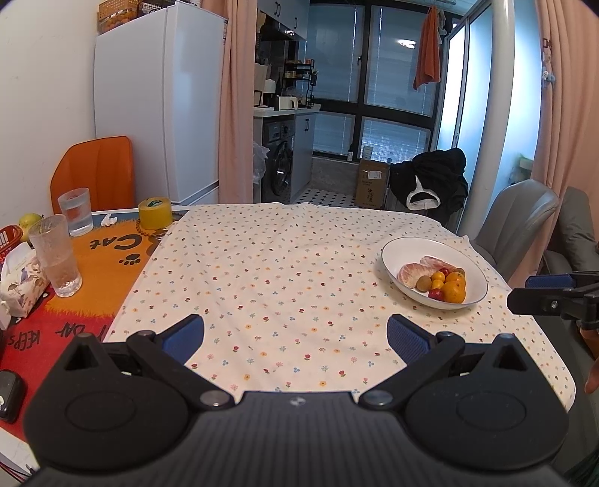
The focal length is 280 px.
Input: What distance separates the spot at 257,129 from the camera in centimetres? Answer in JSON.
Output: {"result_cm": 165.5}
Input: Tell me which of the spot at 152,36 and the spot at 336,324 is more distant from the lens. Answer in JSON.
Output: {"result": "spot at 152,36"}
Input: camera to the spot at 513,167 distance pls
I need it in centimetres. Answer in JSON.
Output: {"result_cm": 112.6}
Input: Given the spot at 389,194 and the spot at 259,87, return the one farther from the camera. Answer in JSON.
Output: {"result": "spot at 259,87"}
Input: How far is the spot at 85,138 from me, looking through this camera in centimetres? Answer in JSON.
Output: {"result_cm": 97.3}
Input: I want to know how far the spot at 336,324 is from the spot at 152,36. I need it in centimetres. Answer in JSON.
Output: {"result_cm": 118.8}
